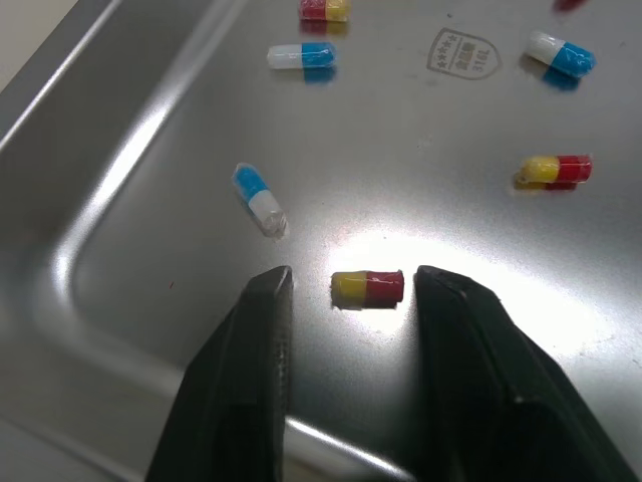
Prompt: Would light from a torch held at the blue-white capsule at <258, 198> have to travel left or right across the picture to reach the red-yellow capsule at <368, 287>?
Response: Right.

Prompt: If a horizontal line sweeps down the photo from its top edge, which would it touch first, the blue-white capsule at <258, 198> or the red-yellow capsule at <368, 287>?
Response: The blue-white capsule.

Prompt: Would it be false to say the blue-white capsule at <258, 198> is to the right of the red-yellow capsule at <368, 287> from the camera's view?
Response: Yes.

